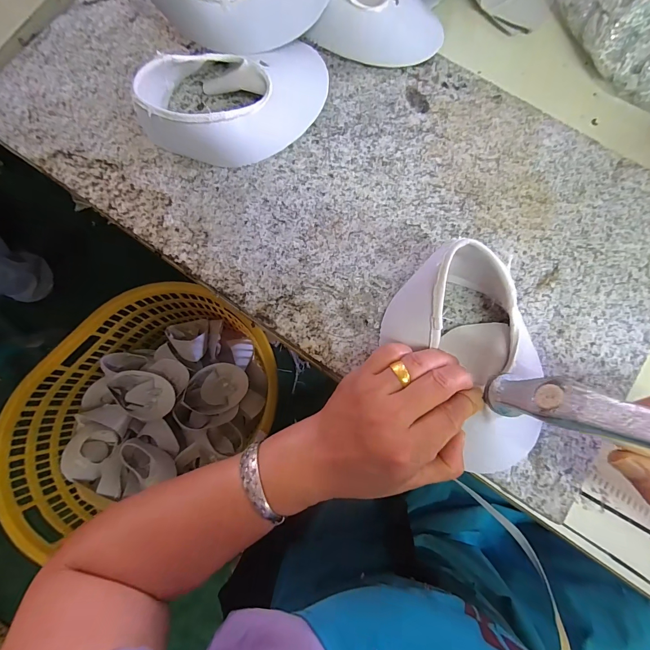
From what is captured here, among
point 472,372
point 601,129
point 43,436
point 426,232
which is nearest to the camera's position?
point 472,372

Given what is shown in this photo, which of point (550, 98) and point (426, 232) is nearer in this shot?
point (426, 232)

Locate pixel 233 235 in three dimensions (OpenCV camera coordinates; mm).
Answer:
(-76, -75, 281)

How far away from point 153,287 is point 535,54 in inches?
30.25

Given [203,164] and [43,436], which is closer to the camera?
[203,164]

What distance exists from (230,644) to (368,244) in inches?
12.07

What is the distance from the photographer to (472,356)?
25.6 centimetres

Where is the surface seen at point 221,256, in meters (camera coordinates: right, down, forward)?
(-0.086, -0.056, 0.278)

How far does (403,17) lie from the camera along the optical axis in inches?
11.88

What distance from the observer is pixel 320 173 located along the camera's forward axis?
0.960ft

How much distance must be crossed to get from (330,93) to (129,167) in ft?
0.623

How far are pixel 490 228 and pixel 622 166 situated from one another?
13.4cm

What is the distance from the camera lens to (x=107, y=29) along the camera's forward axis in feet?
1.045

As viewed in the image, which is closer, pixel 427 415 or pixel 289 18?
pixel 427 415

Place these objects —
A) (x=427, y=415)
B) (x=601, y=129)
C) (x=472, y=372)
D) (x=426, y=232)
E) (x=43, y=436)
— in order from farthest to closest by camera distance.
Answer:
(x=43, y=436) > (x=601, y=129) > (x=426, y=232) > (x=472, y=372) > (x=427, y=415)

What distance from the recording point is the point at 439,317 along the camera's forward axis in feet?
0.759

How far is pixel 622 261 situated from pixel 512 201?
0.330ft

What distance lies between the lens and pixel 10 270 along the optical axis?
857mm

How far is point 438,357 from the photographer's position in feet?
0.778

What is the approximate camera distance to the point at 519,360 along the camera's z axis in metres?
0.242

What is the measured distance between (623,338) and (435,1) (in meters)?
0.373

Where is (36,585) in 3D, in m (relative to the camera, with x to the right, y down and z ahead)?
(-0.198, 0.179, 0.232)

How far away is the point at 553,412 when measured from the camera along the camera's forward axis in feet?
0.553
